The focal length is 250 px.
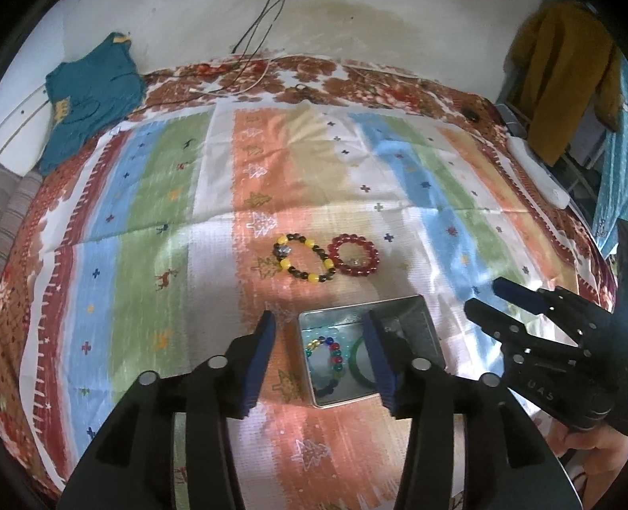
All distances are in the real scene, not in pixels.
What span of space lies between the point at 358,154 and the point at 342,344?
39.1 centimetres

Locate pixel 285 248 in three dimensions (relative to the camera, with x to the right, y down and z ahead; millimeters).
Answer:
(-39, -10, 333)

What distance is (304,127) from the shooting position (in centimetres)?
51.3

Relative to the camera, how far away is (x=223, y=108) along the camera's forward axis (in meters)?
0.528

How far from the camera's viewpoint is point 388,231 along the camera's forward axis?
14.96 inches

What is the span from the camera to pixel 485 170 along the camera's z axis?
1.997ft

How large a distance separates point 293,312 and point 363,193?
24.8 centimetres

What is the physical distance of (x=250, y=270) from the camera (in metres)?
0.308

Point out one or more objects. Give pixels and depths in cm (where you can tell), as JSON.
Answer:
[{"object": "red bead bracelet", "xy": [353, 260]}, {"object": "teal garment", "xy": [88, 103]}, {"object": "metal tin", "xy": [428, 327], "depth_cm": 23.5}, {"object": "yellow-and-brown bead bracelet", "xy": [305, 263]}, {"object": "striped cloth", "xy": [156, 234], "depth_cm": 29.9}, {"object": "multicolour bead bracelet", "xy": [329, 353]}]

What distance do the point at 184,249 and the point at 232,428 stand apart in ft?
0.761

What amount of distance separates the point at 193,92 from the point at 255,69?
24.6 centimetres

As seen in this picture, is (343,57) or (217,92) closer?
(217,92)

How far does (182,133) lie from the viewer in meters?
0.455

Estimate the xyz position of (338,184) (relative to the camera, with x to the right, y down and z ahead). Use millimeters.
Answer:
(42, -125, 421)

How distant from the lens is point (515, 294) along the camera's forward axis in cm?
15.2

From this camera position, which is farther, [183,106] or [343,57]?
[343,57]

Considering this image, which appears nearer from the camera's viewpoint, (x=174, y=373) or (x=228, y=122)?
(x=174, y=373)

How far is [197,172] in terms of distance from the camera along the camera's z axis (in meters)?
0.390
